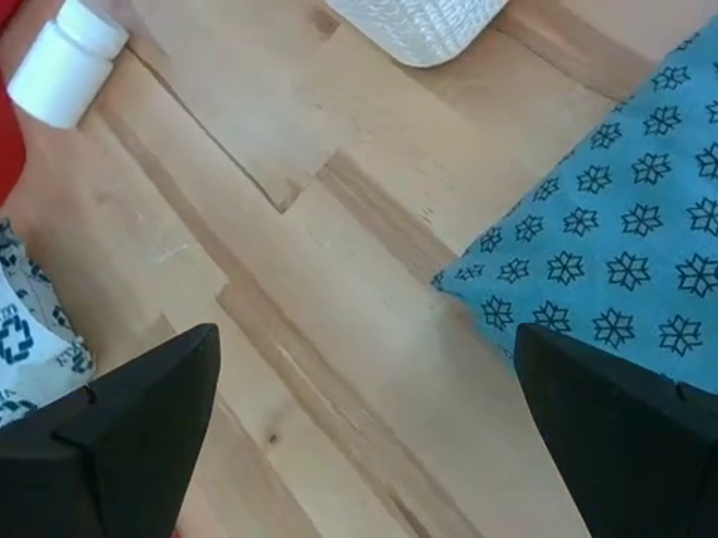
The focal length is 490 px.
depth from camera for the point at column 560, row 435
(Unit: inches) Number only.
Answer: 3.6
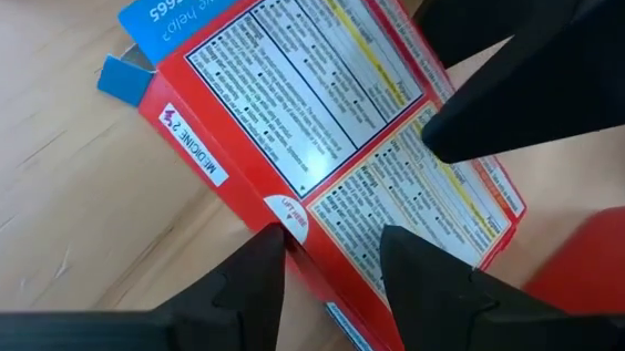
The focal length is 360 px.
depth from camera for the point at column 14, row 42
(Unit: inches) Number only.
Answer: 3.9
